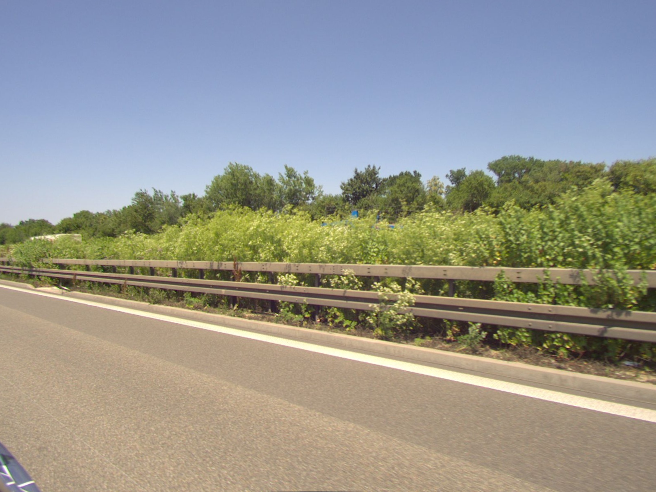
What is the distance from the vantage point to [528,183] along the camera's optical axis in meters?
30.6

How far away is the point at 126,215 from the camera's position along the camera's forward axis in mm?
69851

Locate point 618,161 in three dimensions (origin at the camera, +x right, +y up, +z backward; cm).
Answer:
(1882, 533, -2699)

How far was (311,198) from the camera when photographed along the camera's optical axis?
47.1 meters

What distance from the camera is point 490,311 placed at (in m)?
5.38

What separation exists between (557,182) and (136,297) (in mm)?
29125

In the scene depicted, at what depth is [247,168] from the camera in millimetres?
48782

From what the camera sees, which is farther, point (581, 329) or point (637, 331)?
point (581, 329)

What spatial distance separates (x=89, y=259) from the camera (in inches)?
653

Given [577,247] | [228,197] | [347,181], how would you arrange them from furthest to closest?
[228,197] > [347,181] > [577,247]

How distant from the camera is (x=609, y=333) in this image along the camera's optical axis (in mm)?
4602

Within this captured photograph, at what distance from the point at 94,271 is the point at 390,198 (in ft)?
89.8

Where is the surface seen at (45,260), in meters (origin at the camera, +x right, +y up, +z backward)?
(-12.80, -0.62, -18.18)

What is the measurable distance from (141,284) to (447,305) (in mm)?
8977

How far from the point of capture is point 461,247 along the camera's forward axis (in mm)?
6513

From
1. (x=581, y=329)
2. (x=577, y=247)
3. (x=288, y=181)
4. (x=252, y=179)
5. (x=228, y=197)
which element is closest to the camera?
(x=581, y=329)

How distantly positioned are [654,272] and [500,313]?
163 centimetres

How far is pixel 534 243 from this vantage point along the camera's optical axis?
5.31 metres

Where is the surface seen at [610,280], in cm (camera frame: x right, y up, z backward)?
(304, -36, -449)

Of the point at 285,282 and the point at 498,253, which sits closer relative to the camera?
the point at 498,253

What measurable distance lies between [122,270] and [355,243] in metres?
9.96

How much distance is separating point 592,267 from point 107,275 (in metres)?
13.1

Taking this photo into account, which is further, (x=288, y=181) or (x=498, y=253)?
(x=288, y=181)
